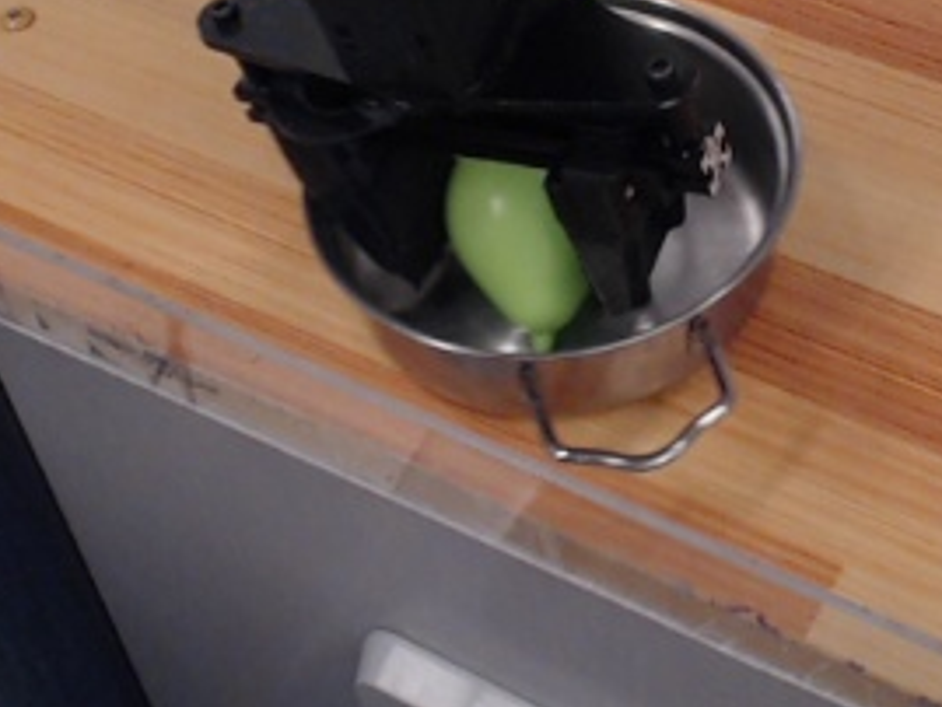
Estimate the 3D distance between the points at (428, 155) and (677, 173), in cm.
7.7
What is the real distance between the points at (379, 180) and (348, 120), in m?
0.019
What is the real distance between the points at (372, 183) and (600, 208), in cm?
6.0
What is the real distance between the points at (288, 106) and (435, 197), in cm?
5.1
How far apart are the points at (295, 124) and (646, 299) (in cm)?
7.5
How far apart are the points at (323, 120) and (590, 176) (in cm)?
5.9
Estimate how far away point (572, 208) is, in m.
0.391
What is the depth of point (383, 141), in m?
0.429
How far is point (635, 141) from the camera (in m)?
0.386
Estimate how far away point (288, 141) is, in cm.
40.7
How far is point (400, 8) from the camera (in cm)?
36.1
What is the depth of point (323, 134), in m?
0.405
